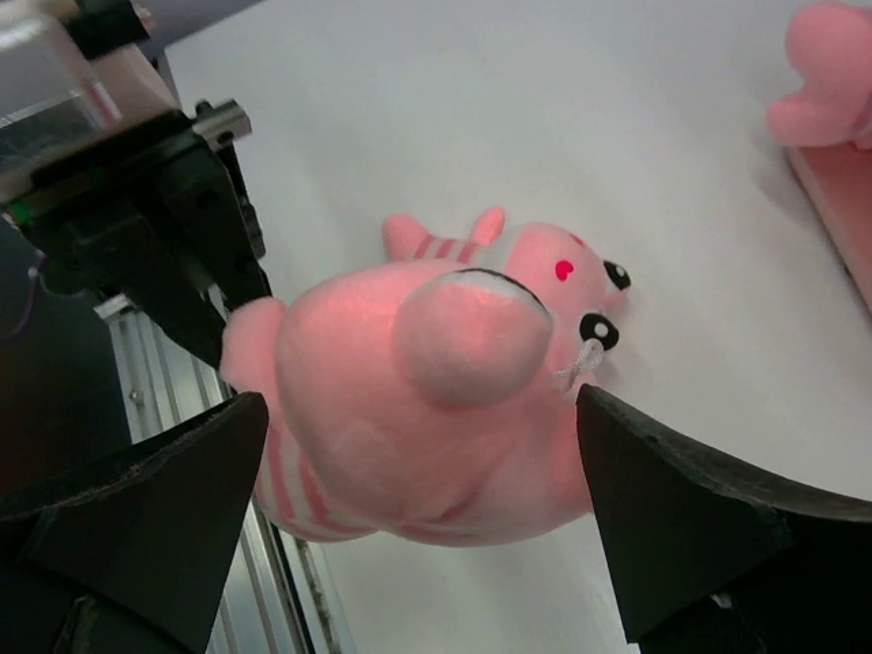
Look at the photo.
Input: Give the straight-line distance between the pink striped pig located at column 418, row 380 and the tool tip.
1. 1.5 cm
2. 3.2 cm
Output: 1.
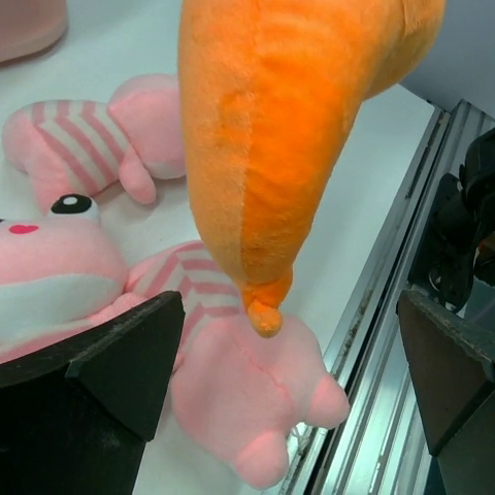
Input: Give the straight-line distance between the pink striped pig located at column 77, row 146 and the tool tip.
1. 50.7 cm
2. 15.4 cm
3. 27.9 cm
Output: 3.
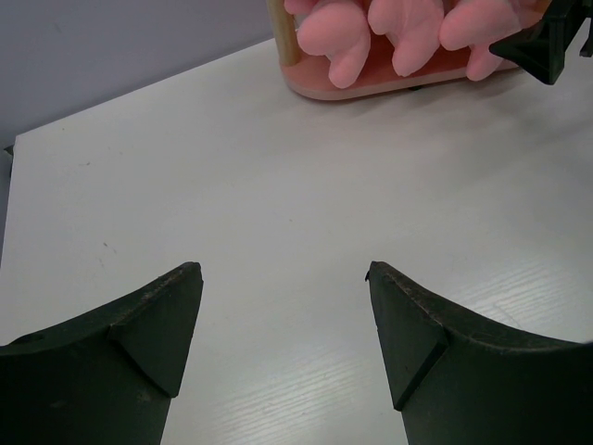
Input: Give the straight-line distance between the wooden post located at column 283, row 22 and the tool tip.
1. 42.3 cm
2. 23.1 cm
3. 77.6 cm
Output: 1.
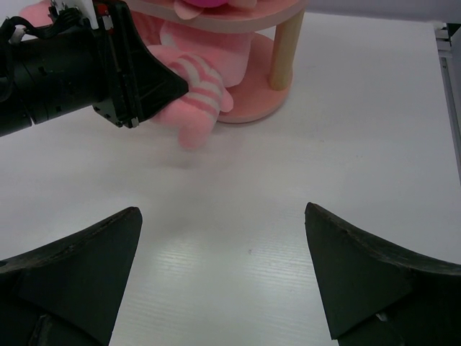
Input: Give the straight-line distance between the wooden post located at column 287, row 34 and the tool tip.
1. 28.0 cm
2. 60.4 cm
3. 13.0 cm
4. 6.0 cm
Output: 1.
